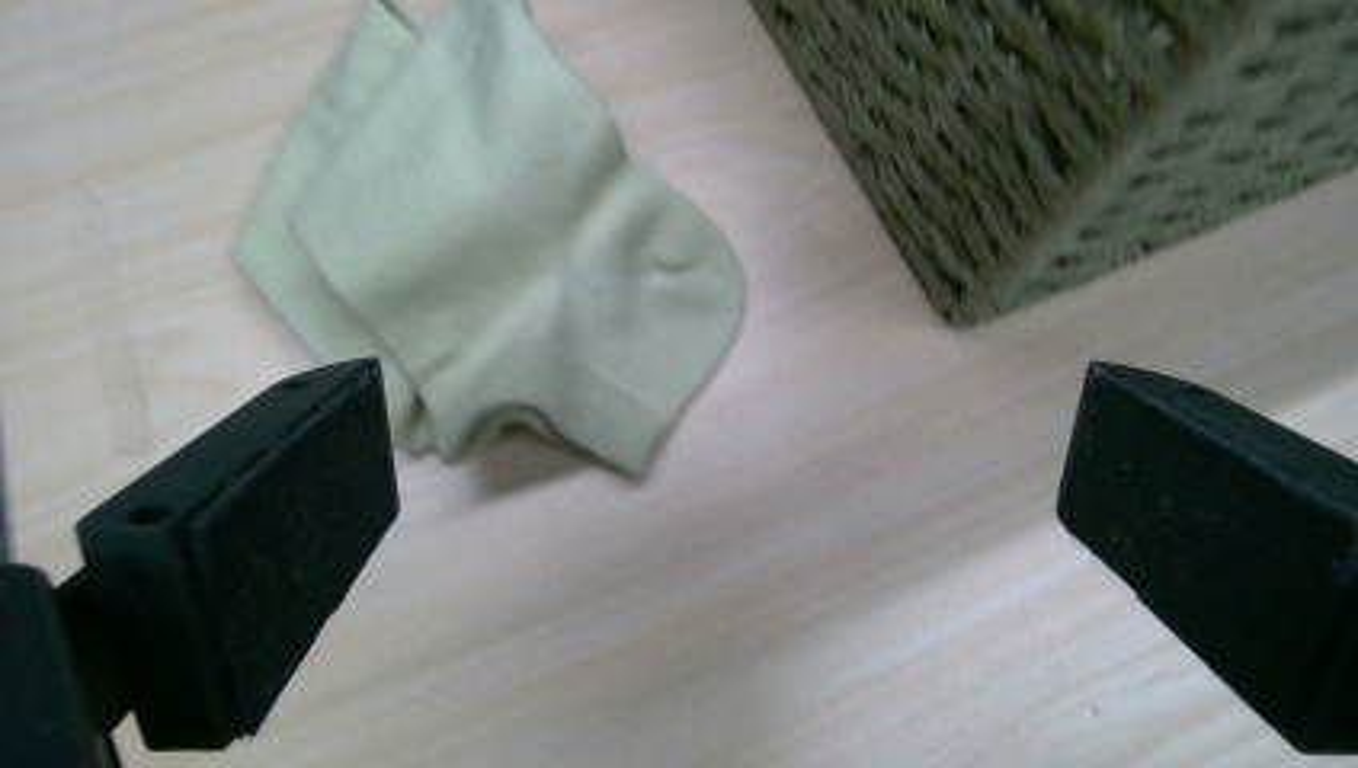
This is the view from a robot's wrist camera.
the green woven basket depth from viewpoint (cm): 14.3
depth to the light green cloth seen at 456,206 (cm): 16.1
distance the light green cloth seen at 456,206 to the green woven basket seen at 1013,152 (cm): 12.2
